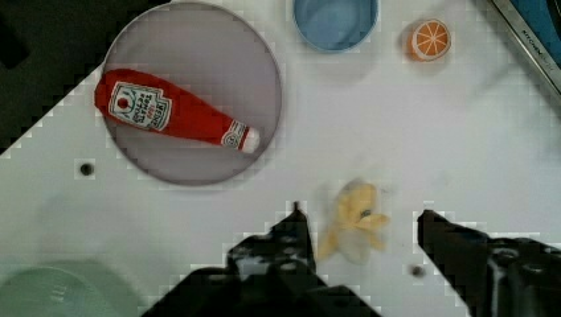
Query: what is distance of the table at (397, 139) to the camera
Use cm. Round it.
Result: 57 centimetres.
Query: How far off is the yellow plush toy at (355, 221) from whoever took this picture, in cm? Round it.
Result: The camera is 56 centimetres from the yellow plush toy at (355, 221).
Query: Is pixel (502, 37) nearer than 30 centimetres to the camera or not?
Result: Nope.
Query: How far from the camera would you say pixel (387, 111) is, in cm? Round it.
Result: The camera is 57 centimetres from pixel (387, 111).
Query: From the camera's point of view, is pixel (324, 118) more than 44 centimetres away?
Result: Yep.
